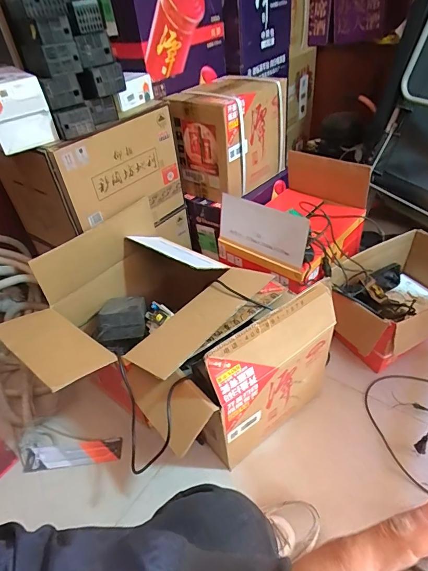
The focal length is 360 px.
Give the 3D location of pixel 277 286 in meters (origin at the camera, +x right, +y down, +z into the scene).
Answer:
(0.148, 0.002, 0.842)

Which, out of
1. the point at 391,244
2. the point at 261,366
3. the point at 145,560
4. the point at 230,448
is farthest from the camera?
the point at 391,244

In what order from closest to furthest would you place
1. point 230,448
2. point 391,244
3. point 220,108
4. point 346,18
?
point 230,448, point 220,108, point 391,244, point 346,18

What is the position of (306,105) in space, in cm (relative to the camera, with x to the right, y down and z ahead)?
(43.0, -83.9, 169.7)

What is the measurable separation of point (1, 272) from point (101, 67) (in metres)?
0.64

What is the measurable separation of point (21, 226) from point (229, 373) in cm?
80.5

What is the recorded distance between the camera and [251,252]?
101.0cm

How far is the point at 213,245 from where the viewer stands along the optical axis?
123.0cm

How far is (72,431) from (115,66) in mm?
902

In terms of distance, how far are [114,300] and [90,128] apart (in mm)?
446

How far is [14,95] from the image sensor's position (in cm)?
71.2

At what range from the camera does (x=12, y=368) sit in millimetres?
1074

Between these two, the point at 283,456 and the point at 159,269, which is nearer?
the point at 283,456

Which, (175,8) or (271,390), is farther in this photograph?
(175,8)

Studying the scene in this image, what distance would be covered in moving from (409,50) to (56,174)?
1094 millimetres

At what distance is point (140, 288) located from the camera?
1.10 metres

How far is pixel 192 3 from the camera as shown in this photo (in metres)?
1.02

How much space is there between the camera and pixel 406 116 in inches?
46.47

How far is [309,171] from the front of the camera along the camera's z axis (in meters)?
1.11

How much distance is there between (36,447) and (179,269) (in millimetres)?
581

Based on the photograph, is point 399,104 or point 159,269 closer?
point 159,269

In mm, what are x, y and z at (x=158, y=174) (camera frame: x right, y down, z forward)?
(-159, -318, 1042)

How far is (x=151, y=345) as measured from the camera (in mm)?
782
